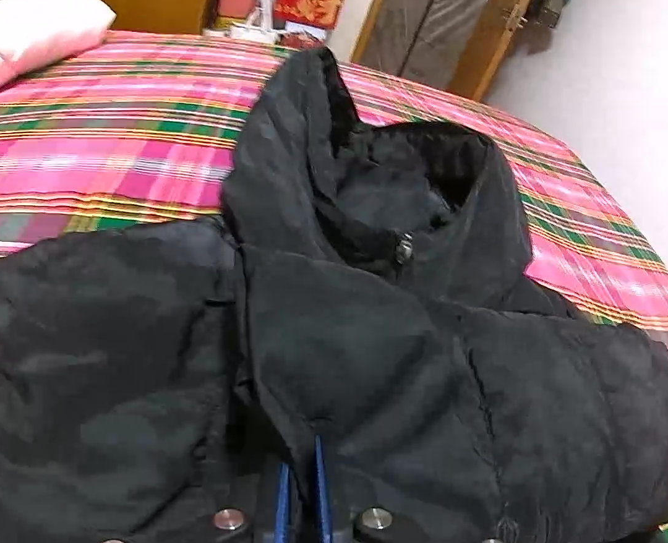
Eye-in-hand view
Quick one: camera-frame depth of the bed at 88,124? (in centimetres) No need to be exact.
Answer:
approximately 37 cm
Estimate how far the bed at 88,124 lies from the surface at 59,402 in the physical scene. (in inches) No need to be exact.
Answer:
approximately 16 in
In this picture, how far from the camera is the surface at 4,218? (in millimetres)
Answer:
approximately 227 mm
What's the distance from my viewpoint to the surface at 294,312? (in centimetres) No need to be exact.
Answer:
approximately 14 cm
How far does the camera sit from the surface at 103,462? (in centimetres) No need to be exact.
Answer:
approximately 10 cm
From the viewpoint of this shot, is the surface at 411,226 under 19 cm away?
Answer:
no
